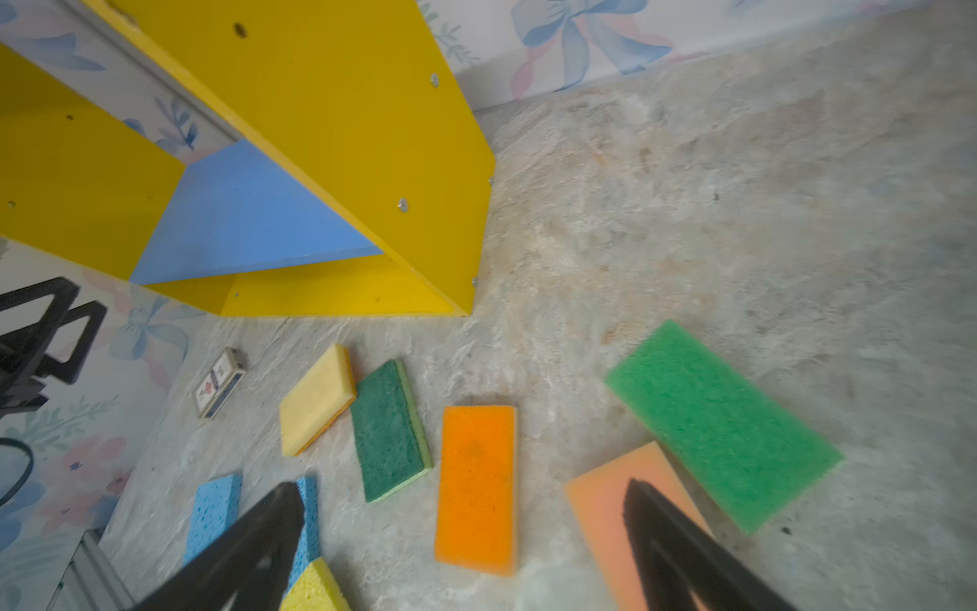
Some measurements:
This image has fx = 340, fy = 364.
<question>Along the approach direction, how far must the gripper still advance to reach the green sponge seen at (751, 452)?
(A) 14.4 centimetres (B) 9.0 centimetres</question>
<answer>(B) 9.0 centimetres</answer>
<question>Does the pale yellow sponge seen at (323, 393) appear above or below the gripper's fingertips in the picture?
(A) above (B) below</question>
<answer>(A) above</answer>
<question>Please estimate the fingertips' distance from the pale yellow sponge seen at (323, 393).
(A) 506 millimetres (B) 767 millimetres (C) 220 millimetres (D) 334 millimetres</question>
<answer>(D) 334 millimetres</answer>
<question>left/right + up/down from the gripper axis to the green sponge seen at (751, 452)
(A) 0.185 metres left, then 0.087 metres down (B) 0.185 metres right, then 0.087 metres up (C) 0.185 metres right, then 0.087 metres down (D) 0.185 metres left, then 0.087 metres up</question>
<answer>(C) 0.185 metres right, then 0.087 metres down</answer>
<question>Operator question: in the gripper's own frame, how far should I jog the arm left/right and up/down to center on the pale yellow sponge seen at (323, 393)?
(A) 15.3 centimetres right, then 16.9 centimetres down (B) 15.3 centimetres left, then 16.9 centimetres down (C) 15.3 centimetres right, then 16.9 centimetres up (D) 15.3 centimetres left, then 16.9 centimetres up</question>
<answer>(B) 15.3 centimetres left, then 16.9 centimetres down</answer>
